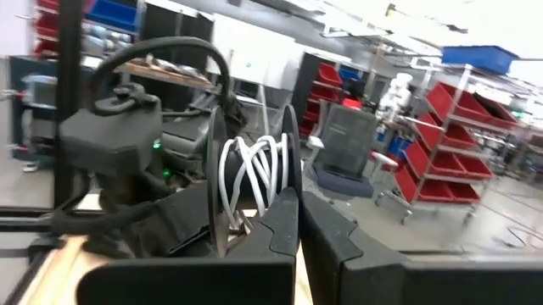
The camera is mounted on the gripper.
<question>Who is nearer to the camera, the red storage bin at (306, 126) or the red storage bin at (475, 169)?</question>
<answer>The red storage bin at (475, 169) is the nearer one.</answer>
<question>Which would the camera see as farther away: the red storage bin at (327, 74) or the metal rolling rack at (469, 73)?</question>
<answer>I think the red storage bin.</answer>
